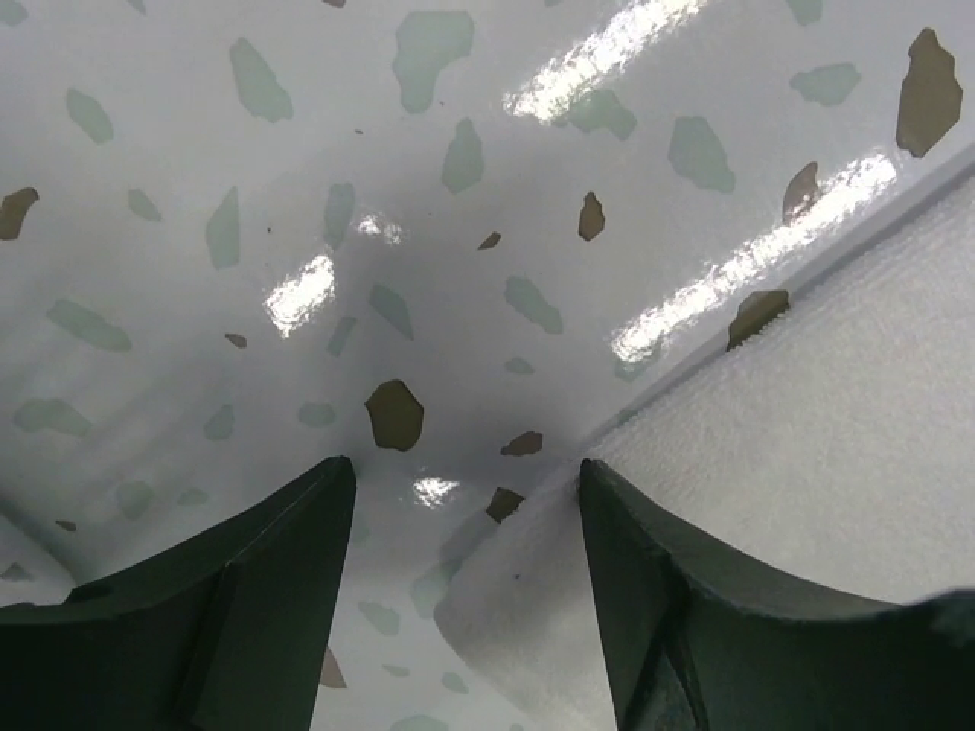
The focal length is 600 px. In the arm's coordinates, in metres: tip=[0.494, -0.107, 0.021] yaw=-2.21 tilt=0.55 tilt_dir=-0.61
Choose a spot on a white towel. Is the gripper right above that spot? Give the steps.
White towel: pixel (817, 448)
Where the gripper would land: (465, 460)
Offset right in the image: about 0.092 m
Offset up in the image: about 0.002 m
Image right, in the arm's axes = (cos(yaw), sin(yaw)) = (cos(-2.21), sin(-2.21)) = (-0.597, -0.803)
Image up, in the arm's axes = (-sin(yaw), cos(yaw)) = (0.803, -0.597)
Move = offset right * image right + offset up * image up = 0.092 * (-0.597, -0.803) + 0.002 * (0.803, -0.597) = (-0.053, -0.075) m
New position = tip + move = (0.494, -0.107) + (-0.053, -0.075) = (0.441, -0.182) m
Distance to move = sqrt((-0.053)^2 + (-0.075)^2) = 0.092 m
Lined up (within 0.02 m)? 0.092 >= 0.02, so no
